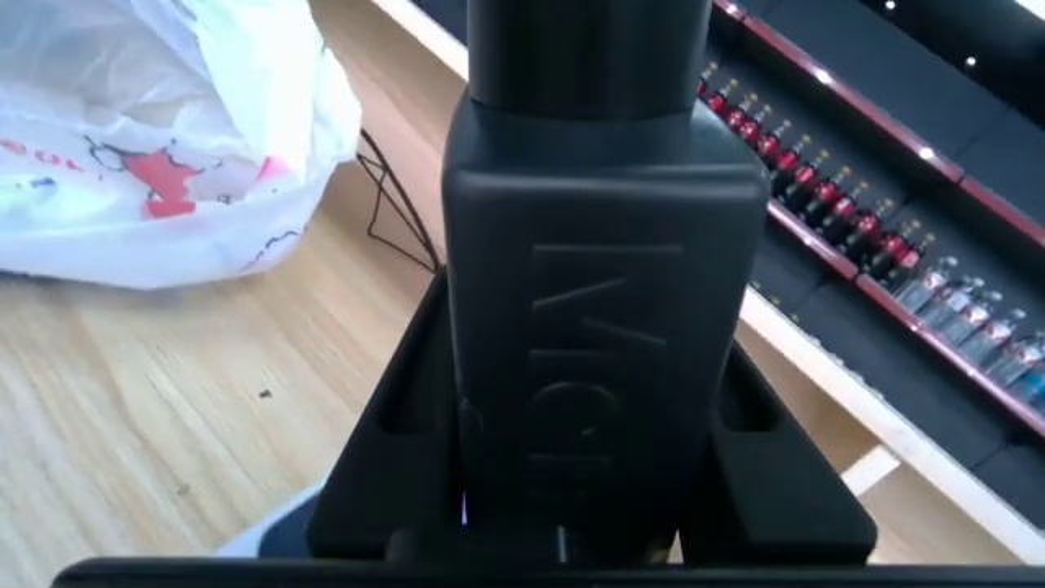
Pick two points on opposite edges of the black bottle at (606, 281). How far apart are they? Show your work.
Real size ~ 3.3 cm
Endpoints: (449, 281), (745, 281)
Size in pixels = 745 - 449 = 296 px
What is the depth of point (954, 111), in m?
1.856
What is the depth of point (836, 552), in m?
0.063
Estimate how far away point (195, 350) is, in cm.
25.7
